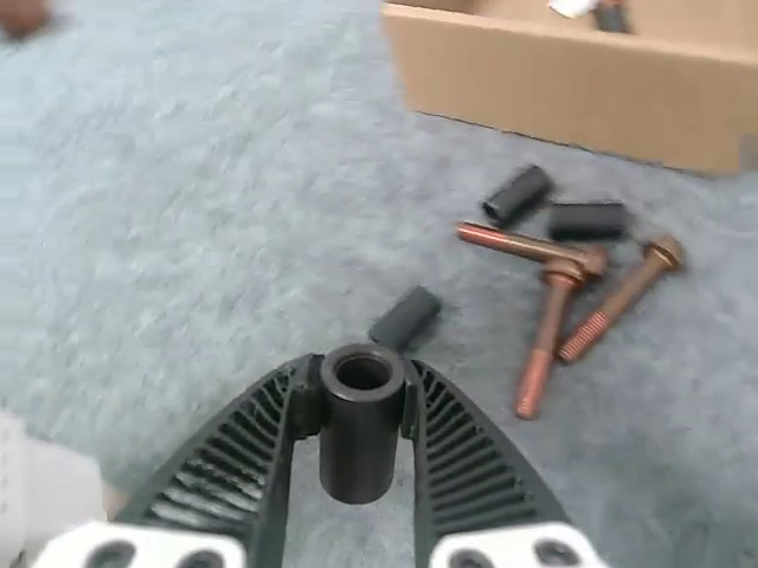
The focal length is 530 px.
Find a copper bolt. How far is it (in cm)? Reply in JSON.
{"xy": [665, 253], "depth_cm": 23.7}
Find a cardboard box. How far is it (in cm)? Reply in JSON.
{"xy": [665, 94], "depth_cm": 23.9}
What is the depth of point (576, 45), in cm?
24.0
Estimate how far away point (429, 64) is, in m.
0.294
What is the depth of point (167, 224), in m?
0.328
